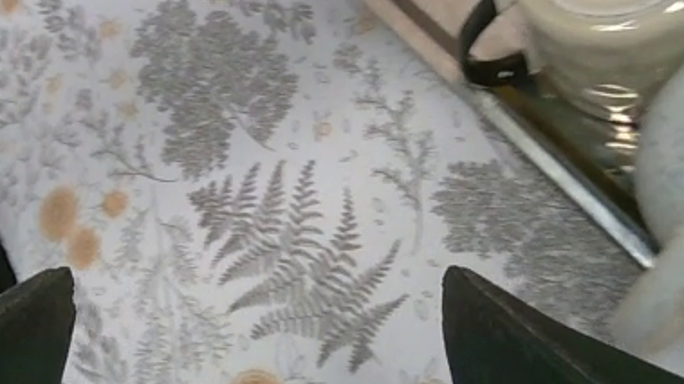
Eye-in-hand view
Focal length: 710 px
(1) After a top-bottom mirror of this image, would the dark handle at (504, 71) sit in the right or left half?
[A] left
[B] right
Solution: [B]
(2) Hit the dark handle at (504, 71) from its right side, as seen in the image: would it move toward the picture's middle?
[A] yes
[B] no
Solution: [A]
